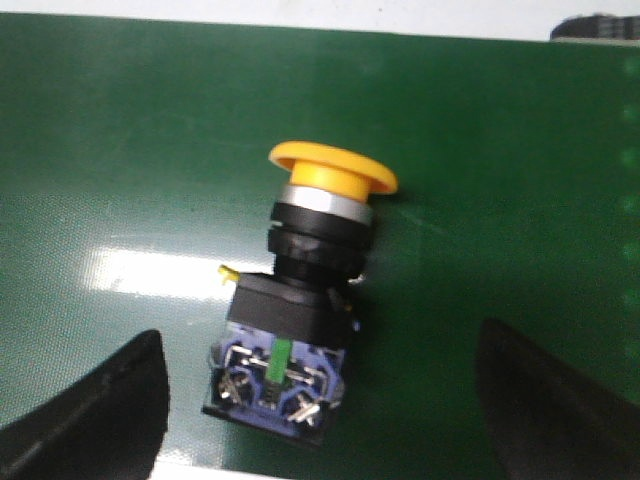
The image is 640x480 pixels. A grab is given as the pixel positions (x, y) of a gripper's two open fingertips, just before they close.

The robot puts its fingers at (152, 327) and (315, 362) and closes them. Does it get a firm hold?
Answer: No

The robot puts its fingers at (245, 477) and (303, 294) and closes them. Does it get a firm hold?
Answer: No

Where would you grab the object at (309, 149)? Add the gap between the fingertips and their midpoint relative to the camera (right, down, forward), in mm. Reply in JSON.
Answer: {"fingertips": [[223, 266], [395, 315]], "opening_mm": 58, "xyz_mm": [-3, 20, 158]}

